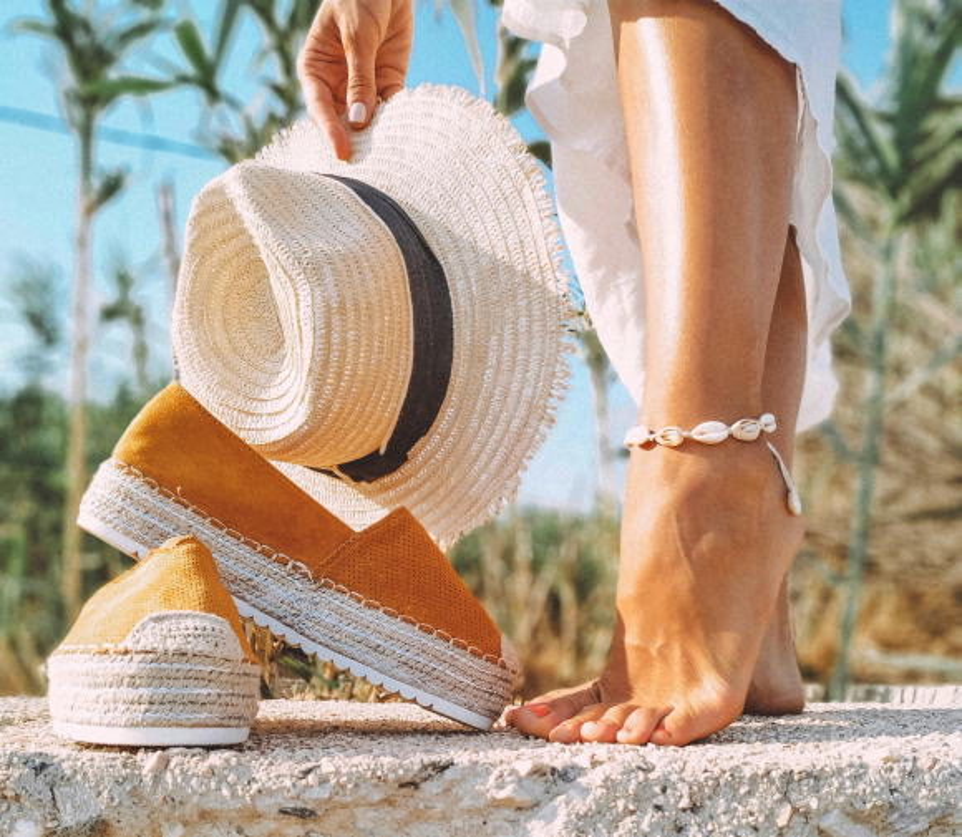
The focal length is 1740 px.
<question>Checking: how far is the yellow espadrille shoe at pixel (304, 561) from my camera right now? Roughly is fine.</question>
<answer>In camera coordinates, the yellow espadrille shoe at pixel (304, 561) has a depth of 95 centimetres.</answer>
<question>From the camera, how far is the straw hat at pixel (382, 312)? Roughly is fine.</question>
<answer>From where the picture was taken, the straw hat at pixel (382, 312) is about 102 centimetres away.</answer>
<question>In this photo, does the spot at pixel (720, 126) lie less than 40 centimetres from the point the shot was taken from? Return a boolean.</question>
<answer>False</answer>
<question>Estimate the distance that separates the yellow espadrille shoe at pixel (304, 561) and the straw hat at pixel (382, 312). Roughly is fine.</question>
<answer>A string stretched from the yellow espadrille shoe at pixel (304, 561) to the straw hat at pixel (382, 312) would measure 16 centimetres.</answer>
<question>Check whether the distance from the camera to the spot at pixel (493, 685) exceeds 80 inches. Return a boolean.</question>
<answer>False</answer>
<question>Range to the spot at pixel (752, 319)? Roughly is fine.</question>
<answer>The spot at pixel (752, 319) sits 90 centimetres from the camera.</answer>
